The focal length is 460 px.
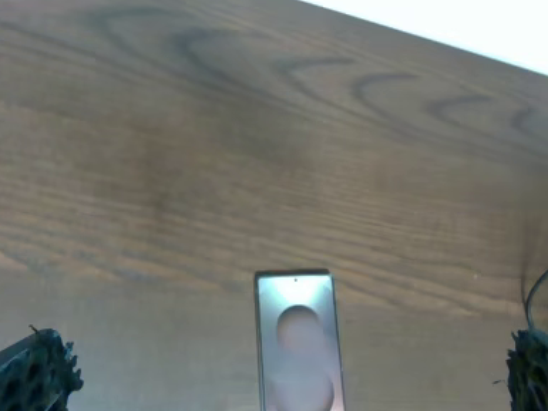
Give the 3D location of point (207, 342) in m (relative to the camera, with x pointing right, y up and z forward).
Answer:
(-0.058, -0.119, 0.406)

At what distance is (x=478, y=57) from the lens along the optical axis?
0.62 m

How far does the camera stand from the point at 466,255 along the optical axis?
518 mm

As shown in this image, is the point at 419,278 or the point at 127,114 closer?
the point at 127,114

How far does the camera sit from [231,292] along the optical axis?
0.42 metres

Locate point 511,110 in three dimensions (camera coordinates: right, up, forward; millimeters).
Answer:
(317, 128, 607)

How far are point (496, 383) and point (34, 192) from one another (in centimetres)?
48.8

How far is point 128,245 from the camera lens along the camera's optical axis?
40.7cm

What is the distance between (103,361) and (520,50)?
628mm

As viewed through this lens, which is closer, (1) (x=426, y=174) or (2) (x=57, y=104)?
(2) (x=57, y=104)

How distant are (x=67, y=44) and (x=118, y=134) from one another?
10.2 centimetres

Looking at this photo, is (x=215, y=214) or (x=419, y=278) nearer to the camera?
(x=215, y=214)

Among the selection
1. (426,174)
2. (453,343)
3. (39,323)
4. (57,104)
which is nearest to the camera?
(39,323)

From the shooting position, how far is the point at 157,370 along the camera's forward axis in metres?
0.39

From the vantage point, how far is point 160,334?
0.40 m

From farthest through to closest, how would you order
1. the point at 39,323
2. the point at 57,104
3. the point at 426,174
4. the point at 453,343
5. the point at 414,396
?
1. the point at 426,174
2. the point at 453,343
3. the point at 414,396
4. the point at 57,104
5. the point at 39,323

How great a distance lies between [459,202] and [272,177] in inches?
8.98

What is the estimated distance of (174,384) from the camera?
1.274 ft

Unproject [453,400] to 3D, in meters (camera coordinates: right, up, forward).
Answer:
(0.180, -0.196, 0.463)

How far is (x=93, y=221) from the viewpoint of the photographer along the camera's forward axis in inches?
15.86

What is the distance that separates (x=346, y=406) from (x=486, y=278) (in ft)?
0.72

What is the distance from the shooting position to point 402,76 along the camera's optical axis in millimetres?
562

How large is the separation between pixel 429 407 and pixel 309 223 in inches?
8.45
